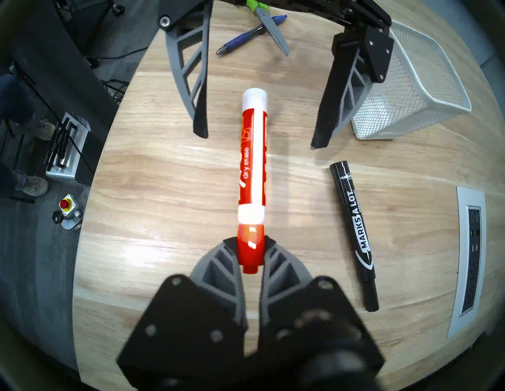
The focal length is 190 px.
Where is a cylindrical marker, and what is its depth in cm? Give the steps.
Pixel: (255, 101)
Edge pixels: (239, 180), (265, 181)
Apparent span = sqrt((265 - 239)**2 + (181 - 180)**2) = 26 px
Actual span ~ 1.6 cm
Depth = focal length * actual span / apparent span = 190 * 1.6 / 26 = 11.7 cm
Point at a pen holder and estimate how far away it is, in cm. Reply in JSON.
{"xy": [421, 92], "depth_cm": 12.0}
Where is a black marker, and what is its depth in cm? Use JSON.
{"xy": [340, 173], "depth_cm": 19.9}
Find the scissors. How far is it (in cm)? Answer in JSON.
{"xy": [260, 8], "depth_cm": 24.3}
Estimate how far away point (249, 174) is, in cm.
11.6
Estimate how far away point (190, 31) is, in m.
0.089
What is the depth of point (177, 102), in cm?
21.2
